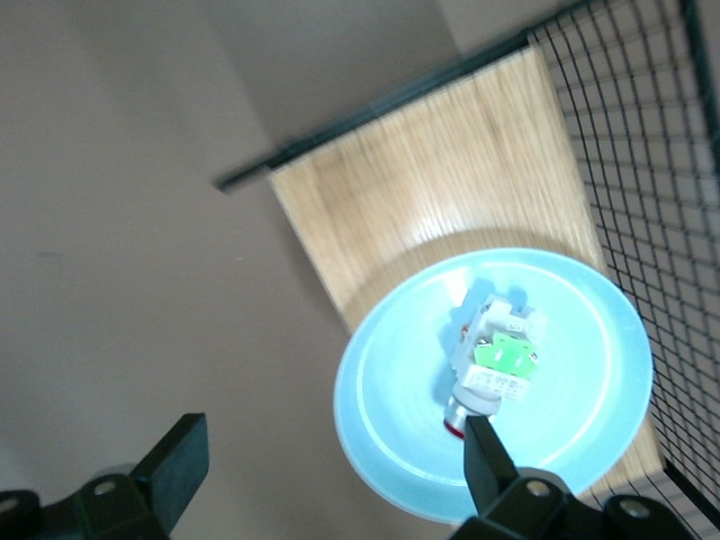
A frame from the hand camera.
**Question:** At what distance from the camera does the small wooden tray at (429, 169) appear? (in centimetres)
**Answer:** 23.2 centimetres

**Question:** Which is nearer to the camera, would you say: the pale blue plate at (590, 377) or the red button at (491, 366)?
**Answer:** the red button

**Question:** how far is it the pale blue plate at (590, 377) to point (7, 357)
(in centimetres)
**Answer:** 52.0 centimetres

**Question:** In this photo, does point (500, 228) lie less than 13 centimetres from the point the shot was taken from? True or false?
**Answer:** false

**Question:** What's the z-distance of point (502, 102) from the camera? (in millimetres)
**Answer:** 223 millimetres

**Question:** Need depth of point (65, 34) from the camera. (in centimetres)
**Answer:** 34.4 centimetres

